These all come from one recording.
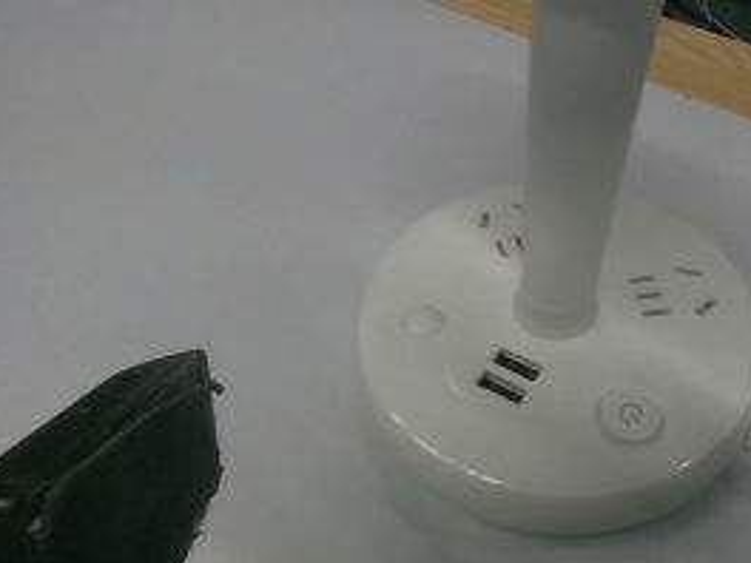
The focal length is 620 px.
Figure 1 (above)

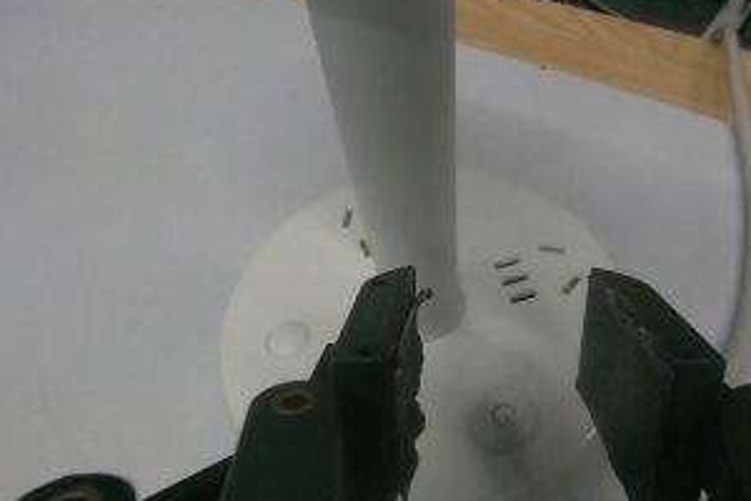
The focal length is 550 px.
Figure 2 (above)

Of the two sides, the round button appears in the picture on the right.
